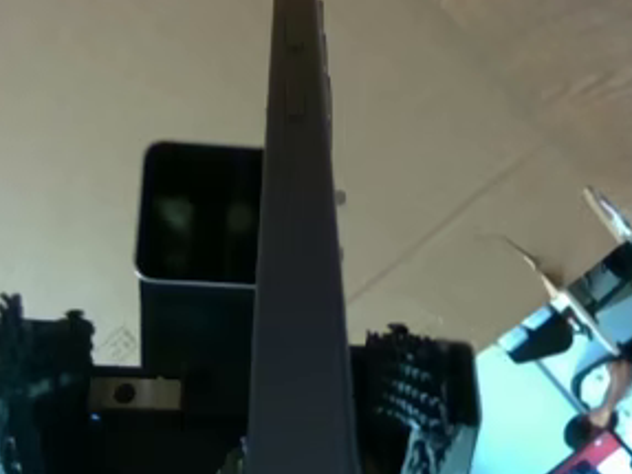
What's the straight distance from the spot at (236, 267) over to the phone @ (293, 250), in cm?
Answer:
11.9 centimetres.
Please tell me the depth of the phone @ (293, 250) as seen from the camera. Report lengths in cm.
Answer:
8.8 centimetres.
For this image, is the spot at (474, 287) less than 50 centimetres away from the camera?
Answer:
No.
